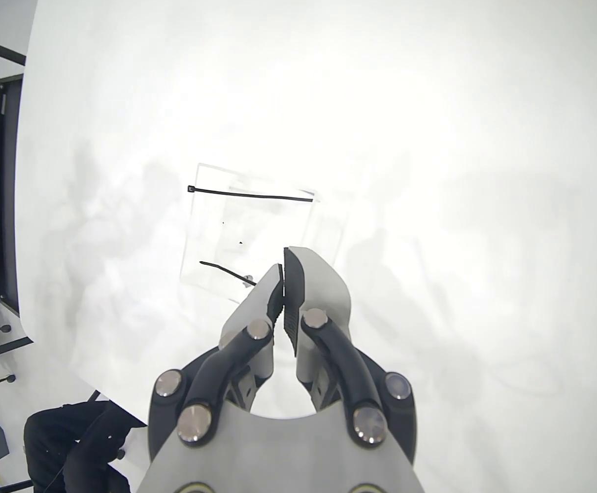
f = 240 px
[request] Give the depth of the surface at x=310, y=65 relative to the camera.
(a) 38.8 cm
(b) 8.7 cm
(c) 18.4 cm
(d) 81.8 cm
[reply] c
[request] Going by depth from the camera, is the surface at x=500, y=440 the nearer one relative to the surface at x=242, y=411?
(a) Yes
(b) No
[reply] b
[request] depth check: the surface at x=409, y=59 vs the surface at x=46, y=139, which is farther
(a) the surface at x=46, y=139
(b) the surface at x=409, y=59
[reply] a
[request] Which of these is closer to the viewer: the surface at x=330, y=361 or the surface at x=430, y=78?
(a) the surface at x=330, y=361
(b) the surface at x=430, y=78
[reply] a
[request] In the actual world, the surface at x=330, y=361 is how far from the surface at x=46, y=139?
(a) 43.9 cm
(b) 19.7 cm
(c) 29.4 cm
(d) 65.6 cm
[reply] a
